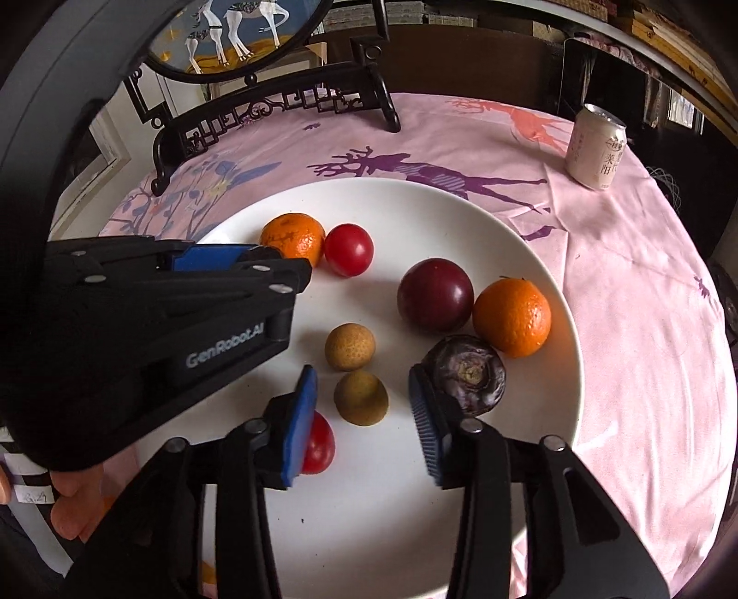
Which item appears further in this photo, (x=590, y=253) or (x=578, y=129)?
(x=578, y=129)

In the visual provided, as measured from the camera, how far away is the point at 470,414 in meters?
0.112

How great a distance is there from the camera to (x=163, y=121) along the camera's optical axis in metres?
0.303

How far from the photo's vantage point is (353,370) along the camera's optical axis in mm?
139

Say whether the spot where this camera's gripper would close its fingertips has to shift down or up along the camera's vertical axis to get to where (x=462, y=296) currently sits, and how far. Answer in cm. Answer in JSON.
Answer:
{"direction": "up", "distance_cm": 3.9}

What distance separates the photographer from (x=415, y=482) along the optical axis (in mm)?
113

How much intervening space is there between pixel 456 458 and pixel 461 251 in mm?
135

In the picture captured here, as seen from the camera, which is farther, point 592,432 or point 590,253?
point 590,253

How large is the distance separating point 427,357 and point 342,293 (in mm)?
72

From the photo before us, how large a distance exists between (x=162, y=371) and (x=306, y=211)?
0.592 feet

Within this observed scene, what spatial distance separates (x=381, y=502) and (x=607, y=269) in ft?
0.731

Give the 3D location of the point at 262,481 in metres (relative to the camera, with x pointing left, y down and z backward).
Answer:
(0.028, 0.049, -0.062)

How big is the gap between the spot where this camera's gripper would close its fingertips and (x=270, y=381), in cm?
5.9

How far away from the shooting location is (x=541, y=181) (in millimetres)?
230

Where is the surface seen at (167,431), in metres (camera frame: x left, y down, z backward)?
(0.119, 0.078, -0.126)

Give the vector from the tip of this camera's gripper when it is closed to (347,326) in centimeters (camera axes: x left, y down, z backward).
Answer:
(1.0, -2.4, -1.0)

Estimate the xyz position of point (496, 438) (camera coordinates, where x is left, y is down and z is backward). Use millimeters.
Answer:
(-37, 39, -67)

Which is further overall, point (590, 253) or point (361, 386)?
point (590, 253)

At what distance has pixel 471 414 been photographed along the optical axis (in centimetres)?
11.2

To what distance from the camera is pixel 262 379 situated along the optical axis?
15.1cm

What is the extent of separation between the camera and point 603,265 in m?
0.163

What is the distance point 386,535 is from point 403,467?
36 mm

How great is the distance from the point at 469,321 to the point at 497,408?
0.163 feet

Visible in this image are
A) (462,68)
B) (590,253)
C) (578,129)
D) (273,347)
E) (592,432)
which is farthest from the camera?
(462,68)

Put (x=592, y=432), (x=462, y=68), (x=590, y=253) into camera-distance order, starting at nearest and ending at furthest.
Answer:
(x=592, y=432)
(x=590, y=253)
(x=462, y=68)

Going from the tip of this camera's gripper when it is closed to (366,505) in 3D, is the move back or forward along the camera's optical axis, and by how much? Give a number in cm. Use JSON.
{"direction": "back", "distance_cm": 2.0}

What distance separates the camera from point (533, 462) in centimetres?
6.3
